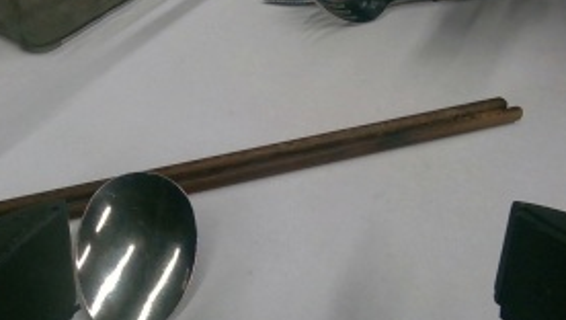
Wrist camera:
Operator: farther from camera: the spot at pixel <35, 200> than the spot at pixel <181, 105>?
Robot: Nope
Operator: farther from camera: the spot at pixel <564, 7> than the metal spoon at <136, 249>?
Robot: Yep
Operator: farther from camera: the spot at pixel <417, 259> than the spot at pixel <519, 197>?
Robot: Nope
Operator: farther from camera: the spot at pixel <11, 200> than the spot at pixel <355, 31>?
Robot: Nope
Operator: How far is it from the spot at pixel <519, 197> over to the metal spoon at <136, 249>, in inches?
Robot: approx 6.1 inches
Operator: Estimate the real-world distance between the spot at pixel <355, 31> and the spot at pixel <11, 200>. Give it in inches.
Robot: Roughly 7.7 inches in a straight line.
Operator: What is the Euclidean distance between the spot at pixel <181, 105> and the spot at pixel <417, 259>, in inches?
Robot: I'd say 4.5 inches.
